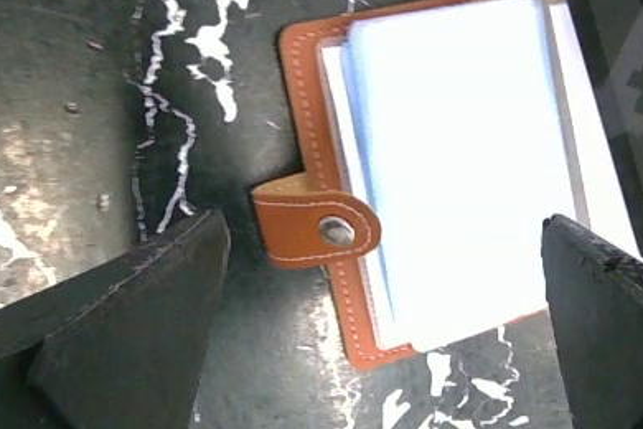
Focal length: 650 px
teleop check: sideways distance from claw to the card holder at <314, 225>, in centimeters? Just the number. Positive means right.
-1.7
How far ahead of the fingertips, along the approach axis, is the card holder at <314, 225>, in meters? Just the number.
0.007
